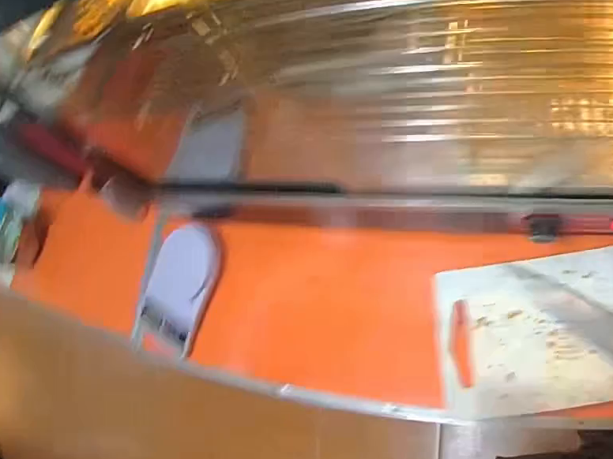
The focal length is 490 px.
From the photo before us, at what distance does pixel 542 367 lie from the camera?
1.786ft

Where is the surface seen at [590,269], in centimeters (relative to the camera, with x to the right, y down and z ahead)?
(36.6, 6.0, 55.7)

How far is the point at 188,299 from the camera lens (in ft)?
2.730

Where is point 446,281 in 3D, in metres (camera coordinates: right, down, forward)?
(0.190, 0.073, 0.646)

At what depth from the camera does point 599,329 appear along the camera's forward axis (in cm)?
52.4

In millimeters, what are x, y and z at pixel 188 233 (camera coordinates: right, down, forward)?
(-218, 10, 867)

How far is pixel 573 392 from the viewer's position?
0.517m

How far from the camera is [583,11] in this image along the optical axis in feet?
1.778

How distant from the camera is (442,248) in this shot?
70.8 cm

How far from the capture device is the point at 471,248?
690mm

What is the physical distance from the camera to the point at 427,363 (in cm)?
73.1

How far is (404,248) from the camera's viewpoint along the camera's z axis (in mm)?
728
